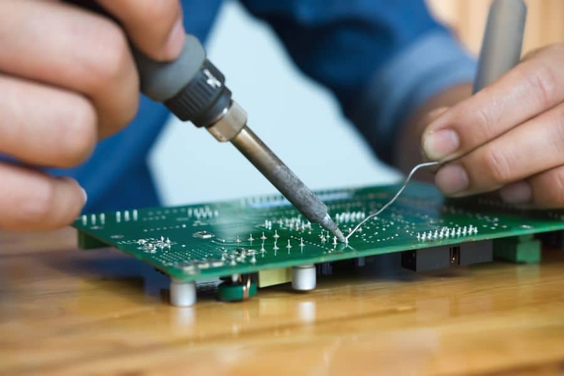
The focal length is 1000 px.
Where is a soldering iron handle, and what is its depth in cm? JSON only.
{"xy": [185, 84], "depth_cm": 28.7}
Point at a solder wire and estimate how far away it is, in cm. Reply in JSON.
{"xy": [393, 197], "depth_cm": 38.1}
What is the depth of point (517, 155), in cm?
34.9
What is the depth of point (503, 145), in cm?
34.7
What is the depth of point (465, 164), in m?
0.36
